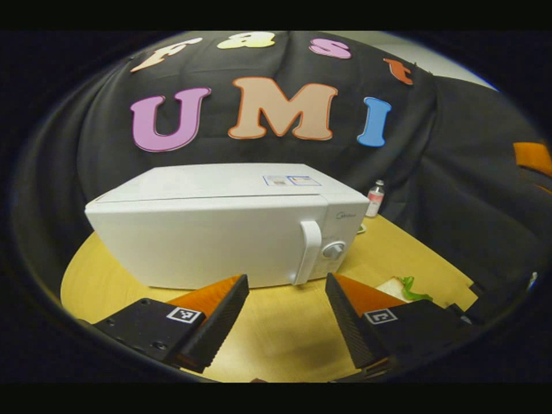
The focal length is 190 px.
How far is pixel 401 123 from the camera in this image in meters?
0.584

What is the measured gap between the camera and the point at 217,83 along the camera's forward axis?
1.690ft

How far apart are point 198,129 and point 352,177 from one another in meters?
0.650

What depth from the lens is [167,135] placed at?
0.573m

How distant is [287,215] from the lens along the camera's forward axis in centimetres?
24.1

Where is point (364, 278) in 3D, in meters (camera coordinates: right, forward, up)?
(0.196, 0.350, -0.181)

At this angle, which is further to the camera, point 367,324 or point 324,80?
point 324,80

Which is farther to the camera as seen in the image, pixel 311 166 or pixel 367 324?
pixel 311 166

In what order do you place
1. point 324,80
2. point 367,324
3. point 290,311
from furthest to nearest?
point 324,80 > point 290,311 > point 367,324

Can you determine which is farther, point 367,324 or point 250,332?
point 250,332

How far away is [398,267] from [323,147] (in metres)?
0.522

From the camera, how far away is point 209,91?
0.525 metres

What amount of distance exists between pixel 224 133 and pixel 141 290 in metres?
0.618

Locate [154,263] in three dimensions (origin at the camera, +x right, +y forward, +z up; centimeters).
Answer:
(-20.4, 24.6, -10.4)

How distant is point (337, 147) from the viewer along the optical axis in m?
0.639

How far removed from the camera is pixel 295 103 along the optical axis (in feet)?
1.816

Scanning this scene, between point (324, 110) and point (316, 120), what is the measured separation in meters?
0.057

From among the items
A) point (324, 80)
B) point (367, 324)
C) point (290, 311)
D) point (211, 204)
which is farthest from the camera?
point (324, 80)

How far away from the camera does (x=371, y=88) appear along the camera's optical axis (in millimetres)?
512

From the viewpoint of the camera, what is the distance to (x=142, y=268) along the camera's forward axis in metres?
0.249

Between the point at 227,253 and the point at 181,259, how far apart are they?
0.251ft

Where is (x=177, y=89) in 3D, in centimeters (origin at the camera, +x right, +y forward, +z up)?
(-38.9, 50.0, 51.7)

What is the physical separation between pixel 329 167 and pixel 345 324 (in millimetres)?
666
